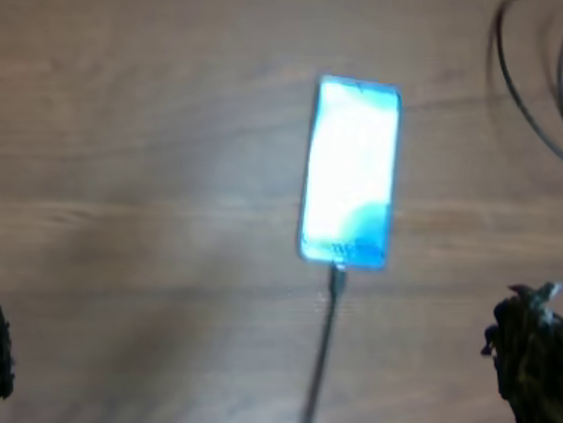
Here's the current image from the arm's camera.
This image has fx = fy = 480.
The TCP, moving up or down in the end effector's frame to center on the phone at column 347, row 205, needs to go 14.4 cm down.
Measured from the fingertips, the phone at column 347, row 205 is 33.0 cm away.
